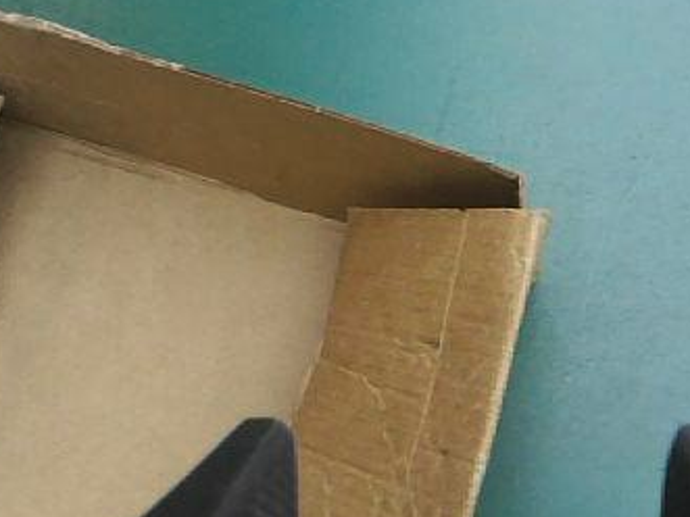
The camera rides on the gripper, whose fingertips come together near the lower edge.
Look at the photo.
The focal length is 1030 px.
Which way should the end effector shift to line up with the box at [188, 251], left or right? left
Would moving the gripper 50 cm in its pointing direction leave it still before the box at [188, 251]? No
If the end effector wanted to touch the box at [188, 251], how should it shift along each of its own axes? Left by 11.0 cm / down by 7.7 cm / forward by 26.5 cm
